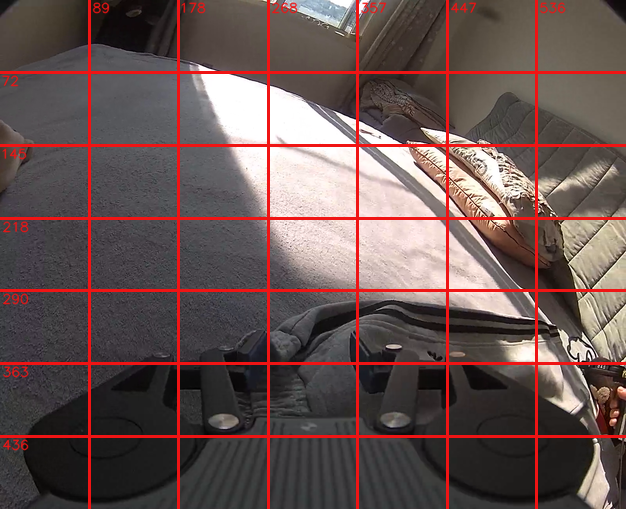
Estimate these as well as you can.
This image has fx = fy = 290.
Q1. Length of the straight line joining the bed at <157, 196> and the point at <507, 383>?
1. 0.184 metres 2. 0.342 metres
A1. 2.

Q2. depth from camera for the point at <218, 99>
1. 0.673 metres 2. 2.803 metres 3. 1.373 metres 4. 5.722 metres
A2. 1.

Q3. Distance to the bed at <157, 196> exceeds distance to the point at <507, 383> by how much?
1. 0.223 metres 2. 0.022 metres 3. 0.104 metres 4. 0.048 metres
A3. 1.

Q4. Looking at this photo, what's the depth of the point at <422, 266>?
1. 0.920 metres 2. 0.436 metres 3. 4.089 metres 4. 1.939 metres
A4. 2.

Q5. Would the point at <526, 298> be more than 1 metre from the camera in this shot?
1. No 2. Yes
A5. 1.

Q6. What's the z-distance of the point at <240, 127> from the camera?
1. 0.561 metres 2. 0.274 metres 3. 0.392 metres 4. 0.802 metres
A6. 1.

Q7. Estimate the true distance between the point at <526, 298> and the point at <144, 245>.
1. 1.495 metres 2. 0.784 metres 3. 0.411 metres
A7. 2.

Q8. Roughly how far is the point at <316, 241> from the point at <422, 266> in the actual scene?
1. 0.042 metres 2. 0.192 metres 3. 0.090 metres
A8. 2.

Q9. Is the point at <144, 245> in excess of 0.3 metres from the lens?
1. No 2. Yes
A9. 1.

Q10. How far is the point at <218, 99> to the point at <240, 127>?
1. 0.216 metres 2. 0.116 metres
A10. 1.

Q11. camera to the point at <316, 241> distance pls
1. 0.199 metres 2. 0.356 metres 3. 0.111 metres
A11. 2.

